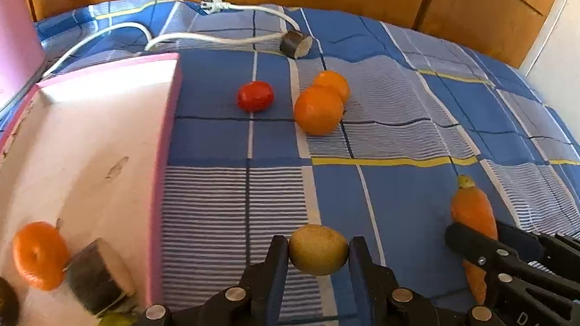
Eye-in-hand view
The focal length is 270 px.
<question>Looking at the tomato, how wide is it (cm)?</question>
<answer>approx. 3.1 cm</answer>
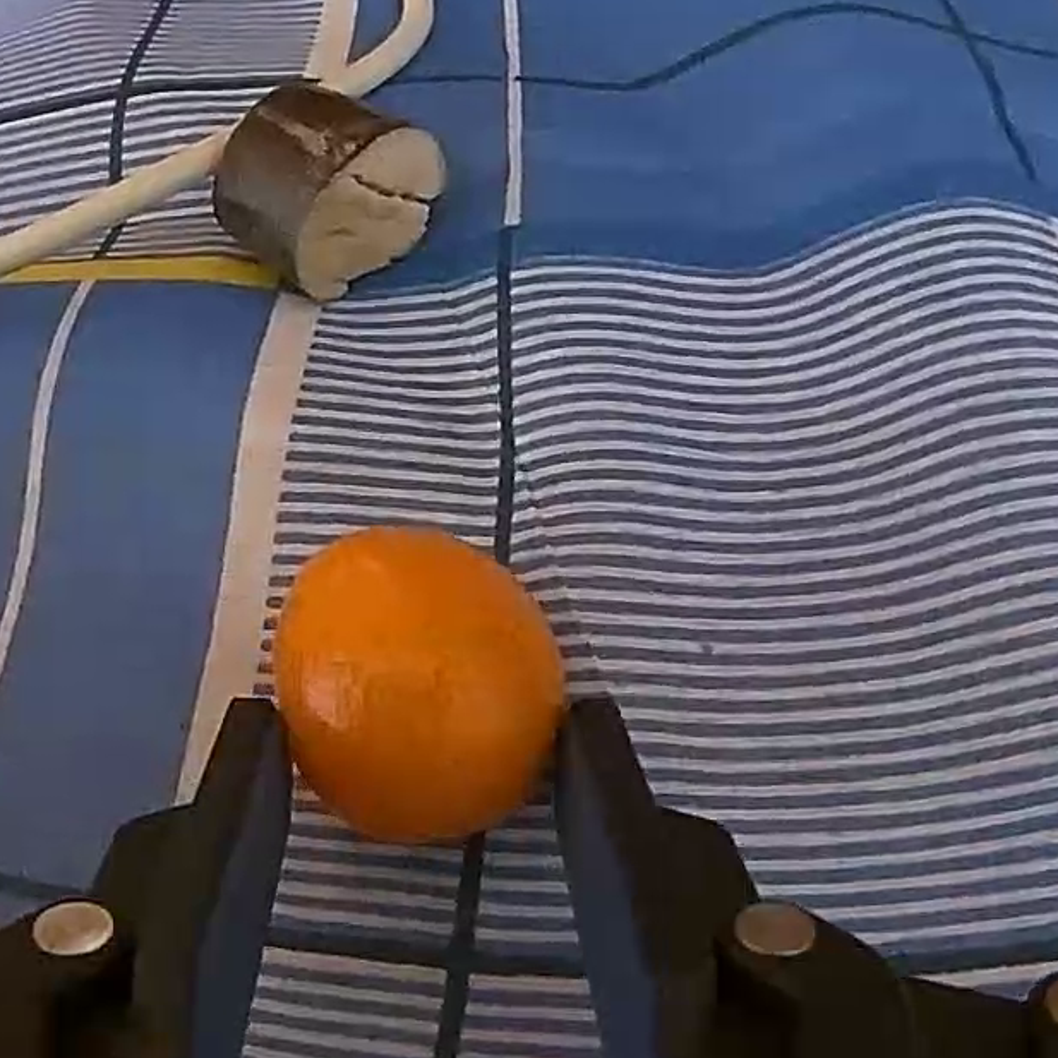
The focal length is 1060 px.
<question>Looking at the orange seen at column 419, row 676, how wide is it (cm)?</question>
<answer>approx. 3.2 cm</answer>
